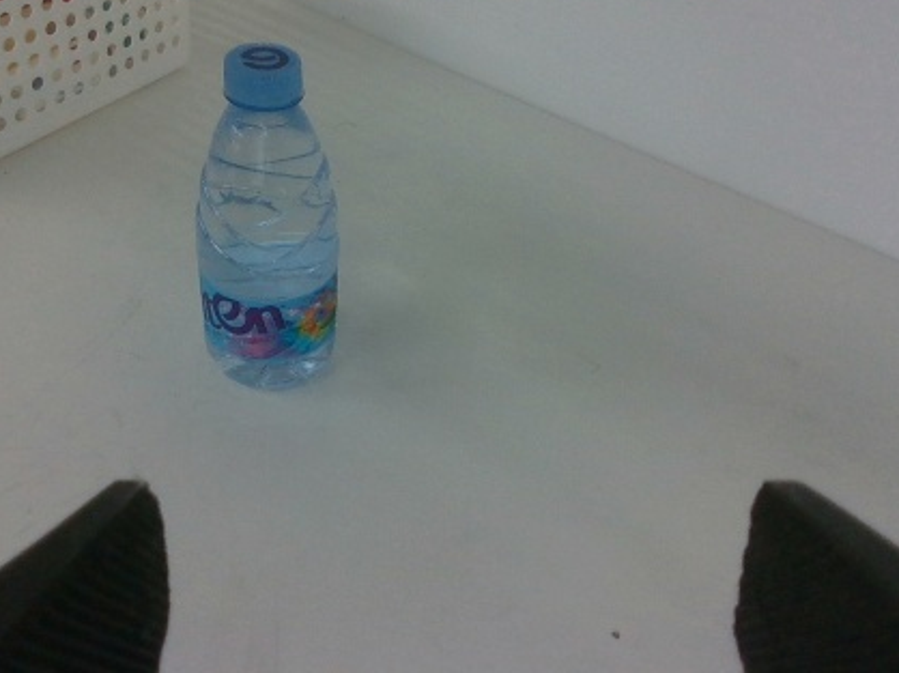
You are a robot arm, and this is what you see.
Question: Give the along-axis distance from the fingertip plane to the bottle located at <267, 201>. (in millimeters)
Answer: The forward distance from the fingertips along the gripper's pointing direction to the bottle located at <267, 201> is 285 mm.

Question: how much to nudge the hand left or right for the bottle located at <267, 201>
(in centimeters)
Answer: In the left-right direction, the bottle located at <267, 201> is displaced from the claw by 6.4 cm left.

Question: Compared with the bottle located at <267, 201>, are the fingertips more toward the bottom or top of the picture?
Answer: The fingertips are nearer the bottom of the picture than the bottle located at <267, 201>.

